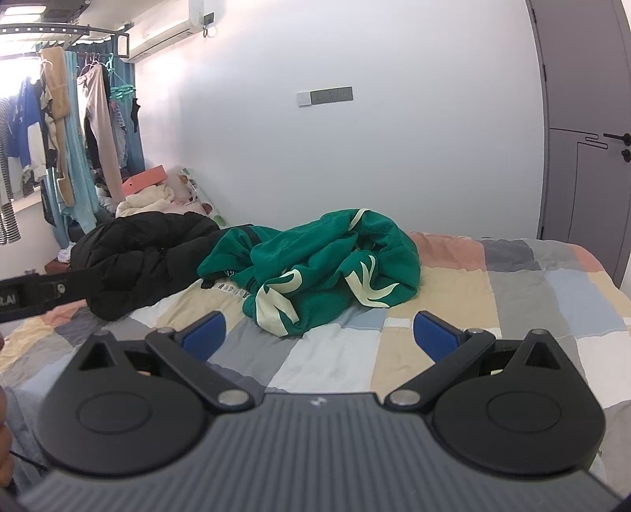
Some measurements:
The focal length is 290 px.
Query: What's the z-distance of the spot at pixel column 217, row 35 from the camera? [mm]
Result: Looks like 1697 mm.
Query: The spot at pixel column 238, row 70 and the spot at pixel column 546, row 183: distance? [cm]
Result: Looks like 228 cm.
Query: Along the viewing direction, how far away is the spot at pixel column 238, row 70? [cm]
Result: That's 178 cm.
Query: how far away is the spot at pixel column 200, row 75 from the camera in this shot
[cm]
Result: Estimated at 186 cm.
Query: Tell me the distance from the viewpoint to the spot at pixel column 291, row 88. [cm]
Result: 176 cm or so.
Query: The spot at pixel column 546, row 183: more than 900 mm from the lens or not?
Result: yep
